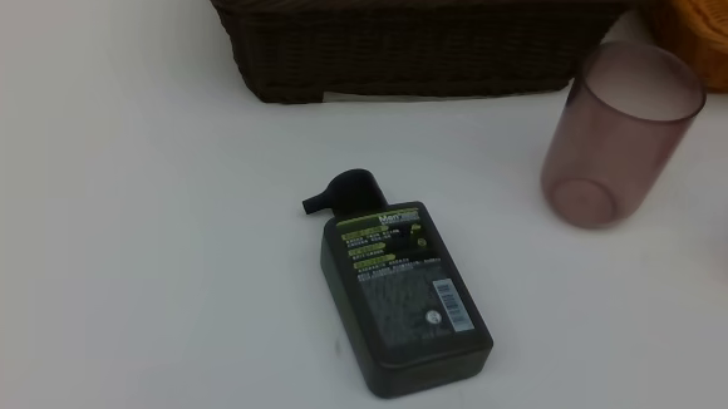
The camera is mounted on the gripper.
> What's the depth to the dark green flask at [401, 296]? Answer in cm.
39.5 centimetres.
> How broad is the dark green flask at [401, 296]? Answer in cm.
6.7 centimetres.
